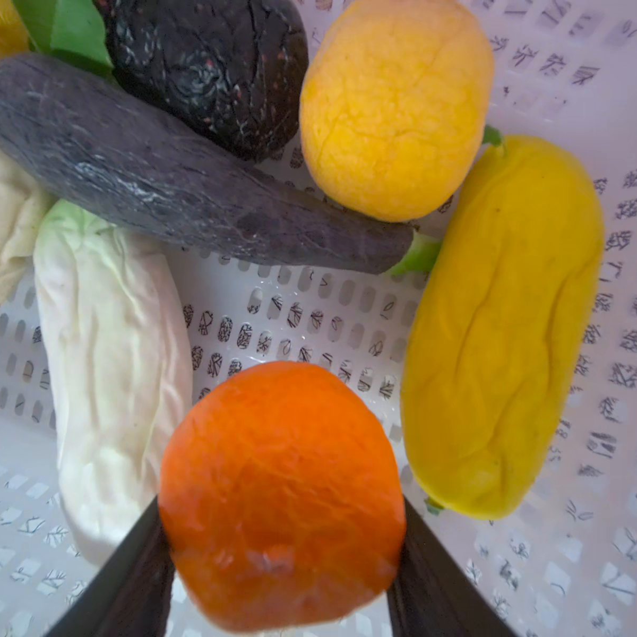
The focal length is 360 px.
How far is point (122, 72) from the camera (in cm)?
11.7
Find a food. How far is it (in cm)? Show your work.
Location: (395, 110)
Opposite edges: (302, 90), (485, 122)
Size in the image = √((485 − 302)² + (122 − 90)²) = 186 px
True size ≈ 5.3 cm
Depth = focal length × true size ÷ size in the image = 360 × 5.3 ÷ 186 = 10.3 cm
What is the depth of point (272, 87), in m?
0.11
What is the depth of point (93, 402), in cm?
12.4
